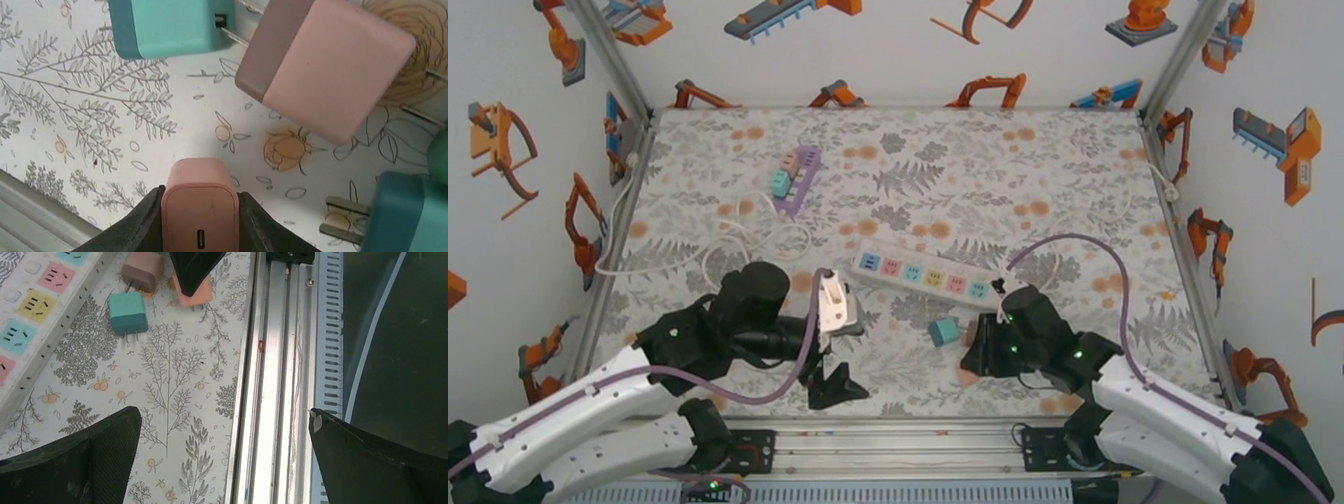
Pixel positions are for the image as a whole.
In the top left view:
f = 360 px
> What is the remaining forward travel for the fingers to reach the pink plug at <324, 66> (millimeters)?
11 millimeters from the fingertips.
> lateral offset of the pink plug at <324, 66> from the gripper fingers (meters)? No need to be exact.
0.04 meters right, approximately.
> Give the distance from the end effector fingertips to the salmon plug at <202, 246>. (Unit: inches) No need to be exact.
Distance is 1 inch.
